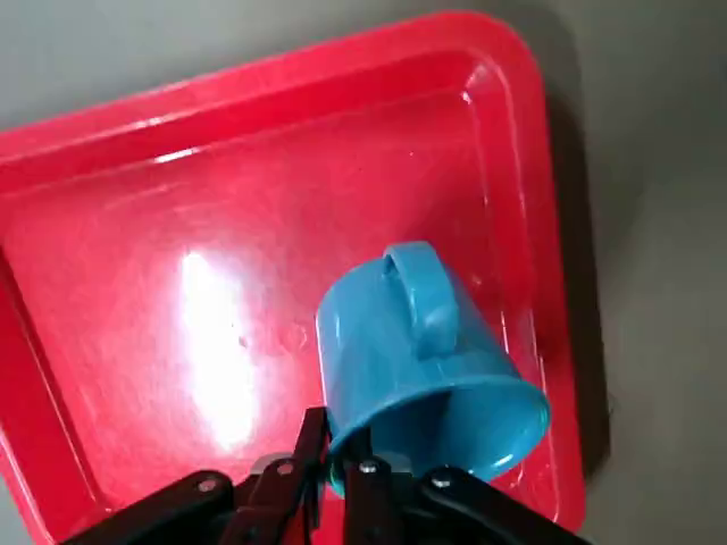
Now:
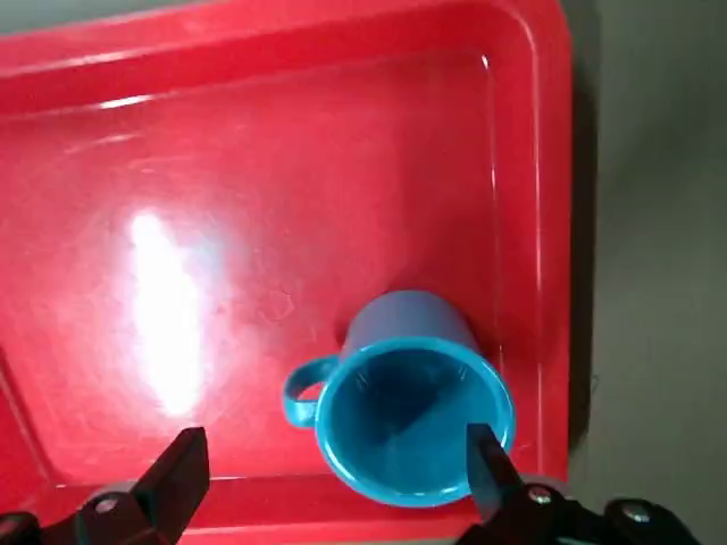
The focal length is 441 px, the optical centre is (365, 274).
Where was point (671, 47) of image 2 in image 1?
[651, 68]
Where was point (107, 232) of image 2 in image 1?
[142, 274]
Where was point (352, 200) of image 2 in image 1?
[355, 234]
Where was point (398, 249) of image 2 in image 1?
hidden
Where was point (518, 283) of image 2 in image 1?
[518, 305]
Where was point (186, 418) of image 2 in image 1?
[216, 445]
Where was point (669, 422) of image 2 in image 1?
[703, 446]
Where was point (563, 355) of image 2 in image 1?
[568, 376]
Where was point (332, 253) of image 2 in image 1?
hidden
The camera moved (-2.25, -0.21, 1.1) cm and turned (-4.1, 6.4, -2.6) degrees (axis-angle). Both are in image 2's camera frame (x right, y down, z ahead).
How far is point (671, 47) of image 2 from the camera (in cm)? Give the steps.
Match in image 1: (651, 68)
Lens distortion: small
Without the rotation = (651, 68) rotated by (4.1, -6.4, 2.6) degrees = (603, 55)
Parallax in x = 603 - 671 = -68 px
Pixels from centre = 603 - 365 = 238 px
Depth = (focal length * move right - pixels from centre * move ahead) / parallax = (441 * (-2.25) - 238 * 1.1) / (-68) = (-992.25 - 261.8) / (-68) = -1254.05 / (-68) = 18.4 cm
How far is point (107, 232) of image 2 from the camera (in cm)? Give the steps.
Match in image 1: (142, 274)
Lens distortion: small
Without the rotation = (142, 274) rotated by (4.1, -6.4, 2.6) degrees = (76, 229)
Parallax in x = 76 - 107 = -31 px
Pixels from centre = 76 - 365 = -289 px
Depth = (focal length * move right - pixels from centre * move ahead) / parallax = (441 * (-2.25) - (-289) * 1.1) / (-31) = (-992.25 - (-317.9)) / (-31) = -674.35 / (-31) = 21.8 cm
